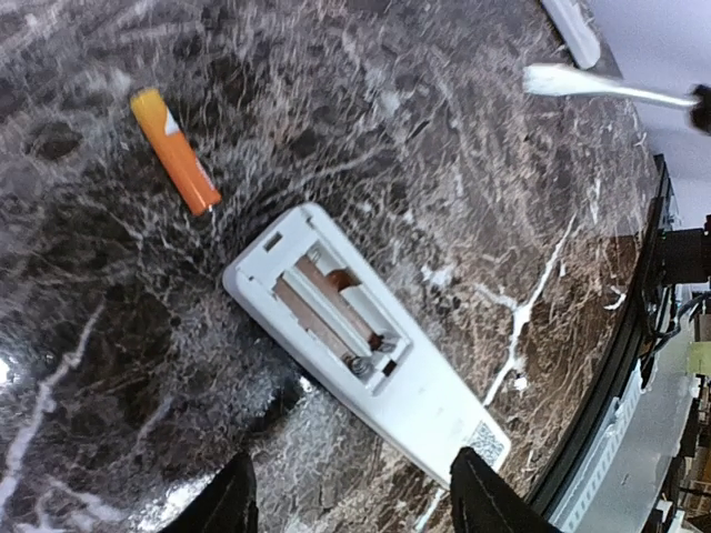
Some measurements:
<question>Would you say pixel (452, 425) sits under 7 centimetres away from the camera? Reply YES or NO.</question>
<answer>NO</answer>
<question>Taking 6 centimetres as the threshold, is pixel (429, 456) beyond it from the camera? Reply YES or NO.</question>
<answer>YES</answer>
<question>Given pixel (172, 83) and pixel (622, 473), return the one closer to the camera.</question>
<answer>pixel (172, 83)</answer>
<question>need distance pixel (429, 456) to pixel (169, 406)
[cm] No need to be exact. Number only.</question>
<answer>10</answer>
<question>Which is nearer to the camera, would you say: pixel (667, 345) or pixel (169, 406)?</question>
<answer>pixel (169, 406)</answer>
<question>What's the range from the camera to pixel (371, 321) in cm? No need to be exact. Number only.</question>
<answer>13</answer>
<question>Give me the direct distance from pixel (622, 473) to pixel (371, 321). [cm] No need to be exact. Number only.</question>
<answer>40</answer>
